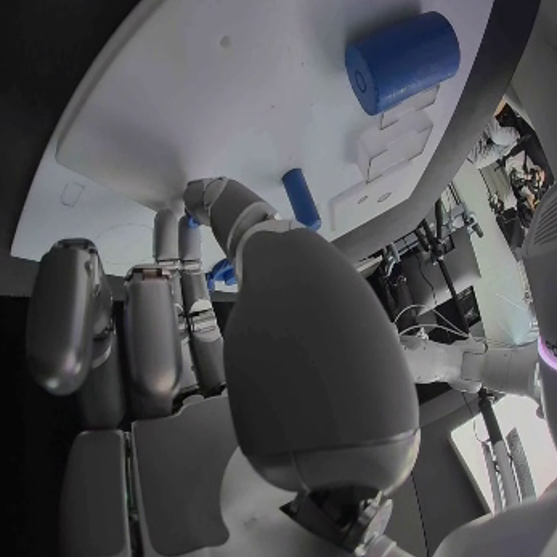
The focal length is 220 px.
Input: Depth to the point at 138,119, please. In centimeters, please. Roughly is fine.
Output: 7 centimeters
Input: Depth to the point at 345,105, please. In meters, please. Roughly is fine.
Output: 0.13 meters
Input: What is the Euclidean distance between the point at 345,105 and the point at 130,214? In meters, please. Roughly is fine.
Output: 0.16 meters
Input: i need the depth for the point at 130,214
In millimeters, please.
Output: 124 millimeters
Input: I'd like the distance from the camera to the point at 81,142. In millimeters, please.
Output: 58 millimeters
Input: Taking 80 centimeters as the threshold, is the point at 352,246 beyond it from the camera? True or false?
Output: false
